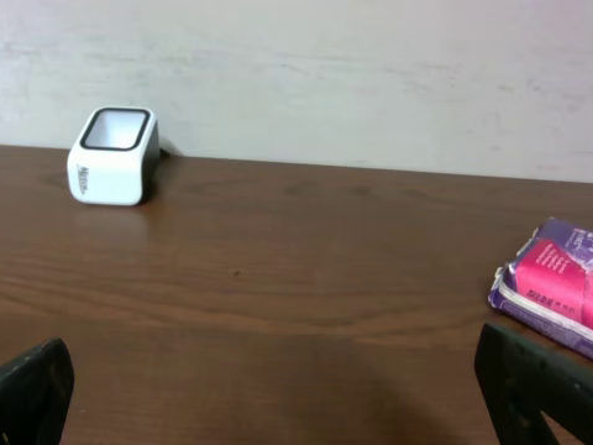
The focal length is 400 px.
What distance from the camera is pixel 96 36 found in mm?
512

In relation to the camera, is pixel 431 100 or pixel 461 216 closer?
pixel 461 216

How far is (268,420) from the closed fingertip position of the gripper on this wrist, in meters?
0.189

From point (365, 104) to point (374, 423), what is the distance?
42.5cm

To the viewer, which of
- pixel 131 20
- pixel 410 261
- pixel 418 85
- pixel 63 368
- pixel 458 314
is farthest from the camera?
pixel 418 85

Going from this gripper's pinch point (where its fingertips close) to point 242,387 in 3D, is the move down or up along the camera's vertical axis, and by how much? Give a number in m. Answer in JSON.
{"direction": "down", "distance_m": 0.081}

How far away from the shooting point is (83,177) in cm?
43.9

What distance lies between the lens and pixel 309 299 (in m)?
0.362

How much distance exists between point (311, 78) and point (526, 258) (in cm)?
34.5

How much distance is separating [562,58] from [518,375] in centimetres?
59.8

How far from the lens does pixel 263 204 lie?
50.3cm

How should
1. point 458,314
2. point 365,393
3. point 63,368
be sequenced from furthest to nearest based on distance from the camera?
point 458,314 > point 365,393 > point 63,368

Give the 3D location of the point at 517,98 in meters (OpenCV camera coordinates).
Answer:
(0.299, -0.169, 0.567)

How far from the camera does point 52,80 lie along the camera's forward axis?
0.541 m

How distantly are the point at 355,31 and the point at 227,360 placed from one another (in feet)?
1.411

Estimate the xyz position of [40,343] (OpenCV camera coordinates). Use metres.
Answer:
(-0.196, 0.092, 0.290)

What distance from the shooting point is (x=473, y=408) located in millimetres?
284

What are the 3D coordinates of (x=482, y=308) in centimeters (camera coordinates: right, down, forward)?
(16.6, 7.7, 37.3)

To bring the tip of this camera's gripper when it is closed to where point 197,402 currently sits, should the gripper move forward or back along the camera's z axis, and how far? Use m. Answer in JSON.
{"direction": "forward", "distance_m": 0.169}

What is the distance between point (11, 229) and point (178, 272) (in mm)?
204

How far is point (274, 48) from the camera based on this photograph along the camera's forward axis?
1.723 feet

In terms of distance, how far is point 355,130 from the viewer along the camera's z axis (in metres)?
0.588

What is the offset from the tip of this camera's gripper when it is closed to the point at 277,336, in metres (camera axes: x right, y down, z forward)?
(-0.008, 0.057, 0.226)

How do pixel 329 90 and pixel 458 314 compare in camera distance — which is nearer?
pixel 458 314

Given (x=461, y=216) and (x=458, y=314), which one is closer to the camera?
(x=458, y=314)

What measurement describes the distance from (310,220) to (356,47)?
0.782 feet

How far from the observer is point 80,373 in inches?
10.67
